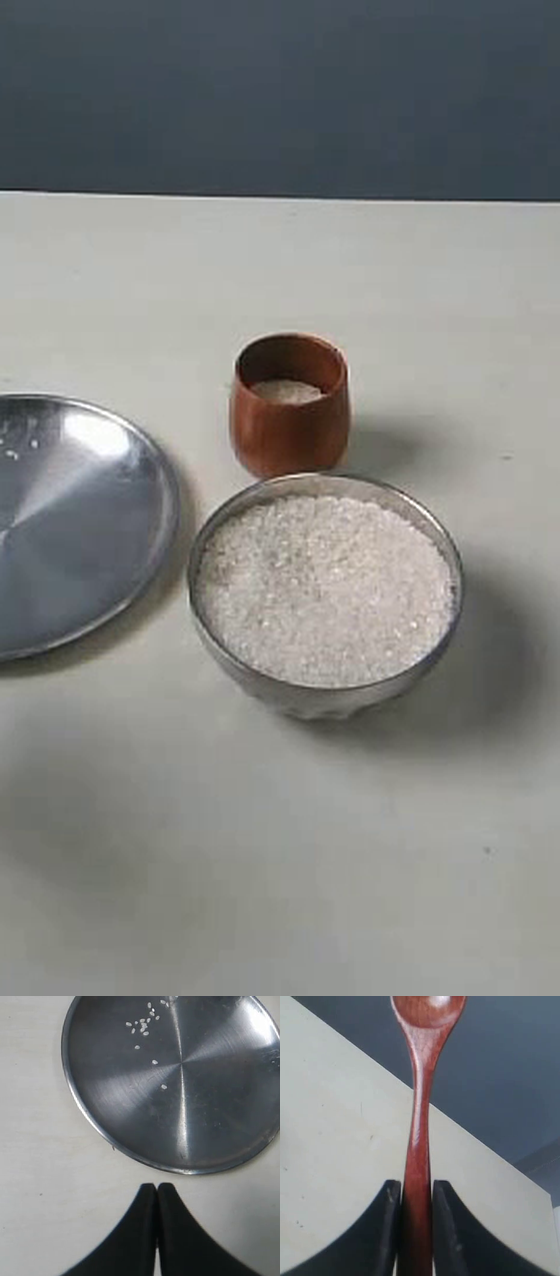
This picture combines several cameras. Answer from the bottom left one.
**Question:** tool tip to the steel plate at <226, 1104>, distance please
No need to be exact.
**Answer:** 161 mm

